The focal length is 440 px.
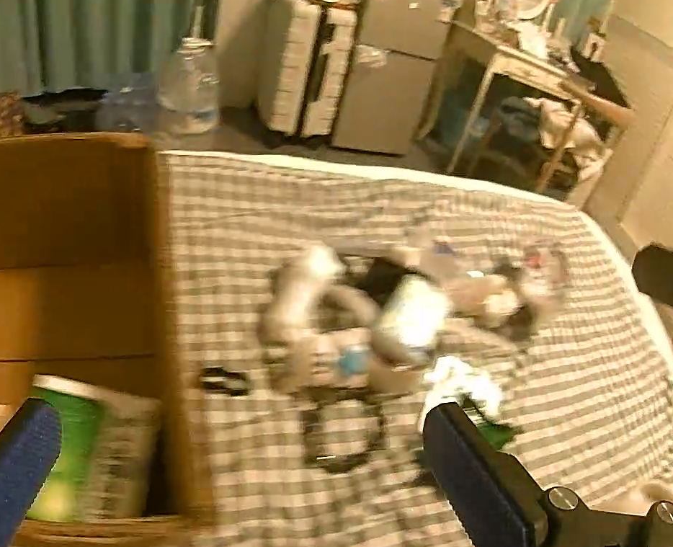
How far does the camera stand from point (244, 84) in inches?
75.01

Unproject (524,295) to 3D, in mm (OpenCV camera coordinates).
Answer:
(209, 23, 460)

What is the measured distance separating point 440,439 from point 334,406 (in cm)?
26.3

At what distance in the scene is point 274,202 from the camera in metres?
0.49

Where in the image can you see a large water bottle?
[190,88]

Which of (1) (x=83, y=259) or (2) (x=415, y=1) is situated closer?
(1) (x=83, y=259)

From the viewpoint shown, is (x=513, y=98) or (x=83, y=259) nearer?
(x=83, y=259)

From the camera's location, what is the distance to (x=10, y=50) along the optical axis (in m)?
1.31

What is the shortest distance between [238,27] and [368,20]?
1.989 feet

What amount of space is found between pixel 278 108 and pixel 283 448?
1570 millimetres

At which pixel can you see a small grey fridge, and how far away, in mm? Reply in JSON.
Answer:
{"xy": [392, 73], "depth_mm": 1690}

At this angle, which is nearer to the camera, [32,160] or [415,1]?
[32,160]

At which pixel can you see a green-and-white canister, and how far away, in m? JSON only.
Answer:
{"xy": [75, 434], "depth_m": 0.202}

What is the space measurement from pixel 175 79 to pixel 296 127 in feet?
1.82

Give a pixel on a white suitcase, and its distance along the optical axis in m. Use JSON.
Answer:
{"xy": [309, 73], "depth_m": 1.603}

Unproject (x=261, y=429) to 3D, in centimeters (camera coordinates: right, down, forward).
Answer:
(-5.5, 12.1, 32.4)

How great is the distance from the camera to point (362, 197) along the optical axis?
533 millimetres

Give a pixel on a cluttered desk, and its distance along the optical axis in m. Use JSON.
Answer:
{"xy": [532, 73], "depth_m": 1.736}

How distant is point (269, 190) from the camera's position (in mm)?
499

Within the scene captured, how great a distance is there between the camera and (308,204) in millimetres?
507

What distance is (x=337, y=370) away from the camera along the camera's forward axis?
343 millimetres

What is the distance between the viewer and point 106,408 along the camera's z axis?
8.60 inches
